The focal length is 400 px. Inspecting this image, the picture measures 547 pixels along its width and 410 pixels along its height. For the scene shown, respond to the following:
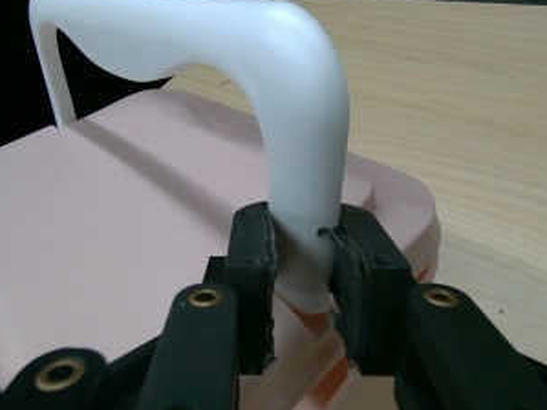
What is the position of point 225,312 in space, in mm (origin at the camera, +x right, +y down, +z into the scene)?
(-8, 18, 65)

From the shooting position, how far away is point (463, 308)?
6.7 centimetres

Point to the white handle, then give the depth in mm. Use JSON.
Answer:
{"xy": [282, 74], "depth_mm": 77}

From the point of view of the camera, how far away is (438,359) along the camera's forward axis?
5.7 centimetres

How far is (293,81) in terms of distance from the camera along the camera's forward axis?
77mm

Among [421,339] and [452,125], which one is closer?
[421,339]

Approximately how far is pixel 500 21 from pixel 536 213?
25.7 centimetres

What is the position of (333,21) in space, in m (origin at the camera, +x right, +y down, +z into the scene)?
(0.083, -0.252, 0.549)

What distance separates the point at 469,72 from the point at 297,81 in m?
0.39

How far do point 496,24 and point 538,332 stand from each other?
341mm

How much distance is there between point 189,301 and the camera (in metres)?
0.07

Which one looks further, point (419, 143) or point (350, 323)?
point (419, 143)

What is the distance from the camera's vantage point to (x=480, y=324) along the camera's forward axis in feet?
0.21

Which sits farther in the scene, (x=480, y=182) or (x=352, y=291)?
(x=480, y=182)

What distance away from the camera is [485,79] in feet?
1.27

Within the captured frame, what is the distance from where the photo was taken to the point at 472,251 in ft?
0.94

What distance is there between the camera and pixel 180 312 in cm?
6.5
